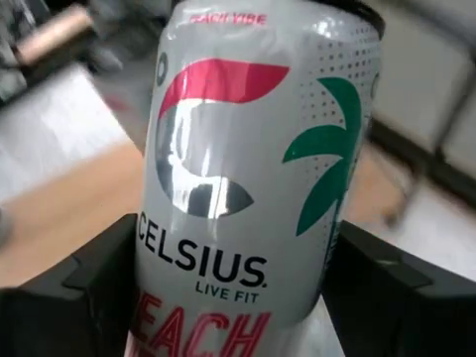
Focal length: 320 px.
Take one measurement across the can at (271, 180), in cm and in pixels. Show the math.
Real size ≈ 5.1 cm
Edge pixels: (146, 165), (345, 190)
Size in pixels = √((345 - 146)² + (190 - 165)²) = 201 px
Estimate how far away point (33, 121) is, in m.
0.518
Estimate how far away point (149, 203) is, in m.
0.087
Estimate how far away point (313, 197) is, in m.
0.076
